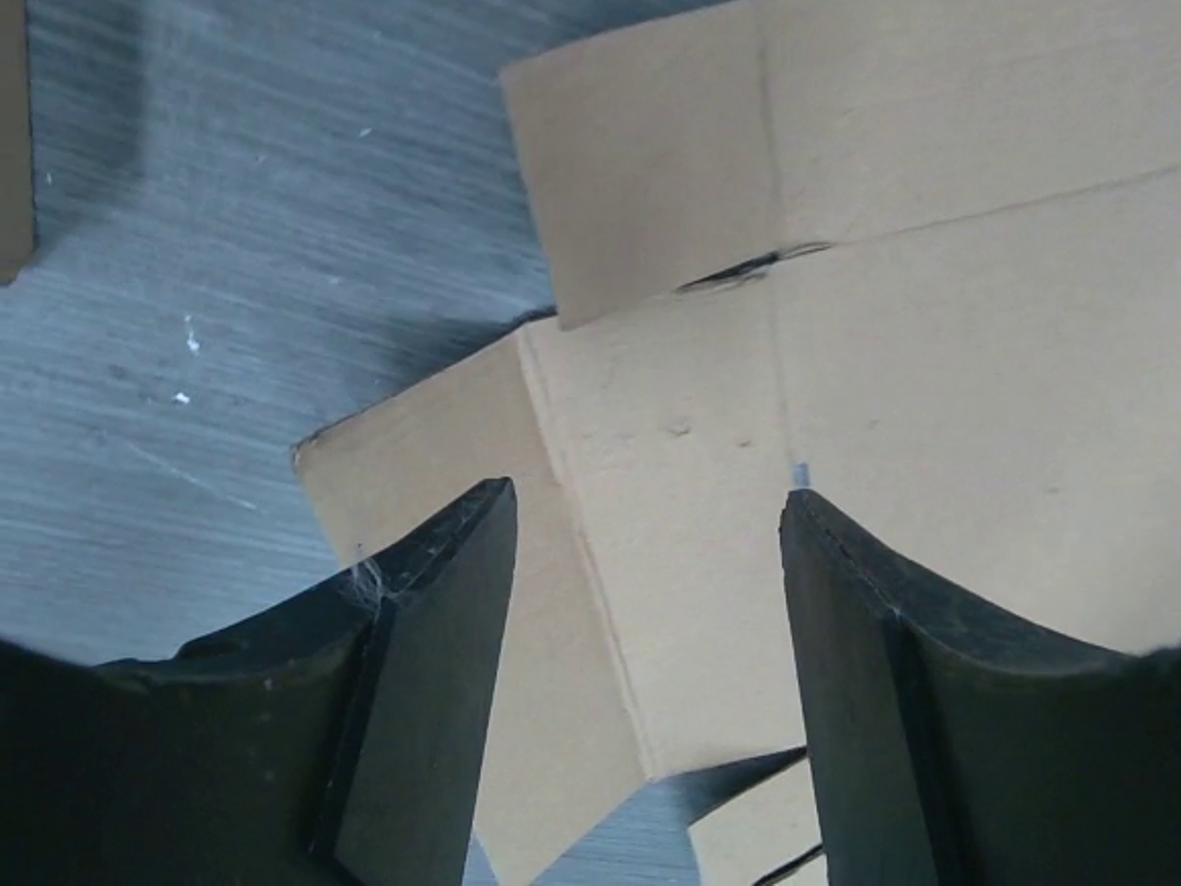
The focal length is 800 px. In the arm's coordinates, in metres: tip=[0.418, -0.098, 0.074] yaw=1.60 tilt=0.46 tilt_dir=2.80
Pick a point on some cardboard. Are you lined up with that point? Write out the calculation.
Cardboard: at (1029, 367)
Spot straight below the gripper: (602, 364)
Gap right in the picture ≈ 0.119 m
Gap up in the picture ≈ -0.007 m
Picture right, in the arm's axes = (cos(yaw), sin(yaw)) = (cos(1.60), sin(1.60)) = (-0.029, 1.000)
Picture up, in the arm's axes = (-sin(yaw), cos(yaw)) = (-1.000, -0.029)
Move = gap right * picture right + gap up * picture up = 0.119 * (-0.029, 1.000) + (-0.007) * (-1.000, -0.029) = (0.004, 0.119) m
New position = tip + move = (0.418, -0.098) + (0.004, 0.119) = (0.422, 0.021) m
Length of the move = sqrt(0.004^2 + 0.119^2) = 0.119 m
Lined up (within 0.02 m)? 0.119 >= 0.02, so no
